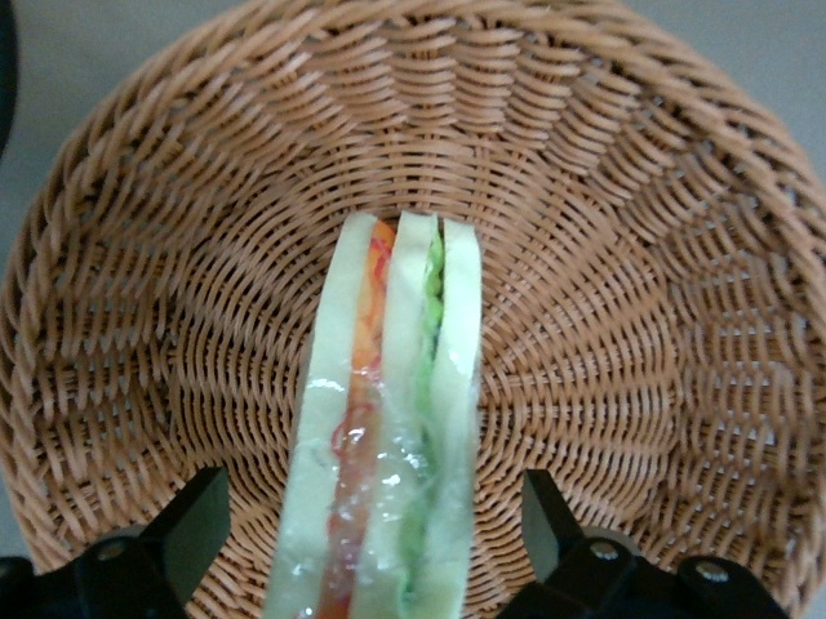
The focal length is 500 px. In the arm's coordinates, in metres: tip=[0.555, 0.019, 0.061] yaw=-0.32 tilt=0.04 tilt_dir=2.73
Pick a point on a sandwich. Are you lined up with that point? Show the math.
Sandwich: pixel (374, 540)
Spot straight below the gripper: (379, 476)
Offset right in the picture ≈ 0.003 m
Offset up in the picture ≈ 0.002 m
Picture right, in the arm's axes = (cos(yaw), sin(yaw)) = (cos(-0.32), sin(-0.32)) = (0.949, -0.315)
Picture up, in the arm's axes = (-sin(yaw), cos(yaw)) = (0.315, 0.949)
Move = offset right * picture right + offset up * picture up = 0.003 * (0.949, -0.315) + 0.002 * (0.315, 0.949) = (0.003, 0.001) m
Goal = tip + move = (0.555, 0.019) + (0.003, 0.001) = (0.558, 0.020) m
Length of the move = sqrt(0.003^2 + 0.001^2) = 0.003 m
Lined up (within 0.02 m)? 0.003 < 0.02, so yes
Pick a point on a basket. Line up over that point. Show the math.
Basket: pixel (620, 258)
Spot straight below the gripper: (379, 476)
Offset right in the picture ≈ 0.090 m
Offset up in the picture ≈ 0.069 m
Picture right, in the arm's axes = (cos(yaw), sin(yaw)) = (cos(-0.32), sin(-0.32)) = (0.949, -0.315)
Picture up, in the arm's axes = (-sin(yaw), cos(yaw)) = (0.315, 0.949)
Move = offset right * picture right + offset up * picture up = 0.090 * (0.949, -0.315) + 0.069 * (0.315, 0.949) = (0.107, 0.037) m
Goal = tip + move = (0.555, 0.019) + (0.107, 0.037) = (0.662, 0.056) m
Length of the move = sqrt(0.107^2 + 0.037^2) = 0.113 m
Lined up before moving (within 0.02 m)? 0.113 >= 0.02, so no
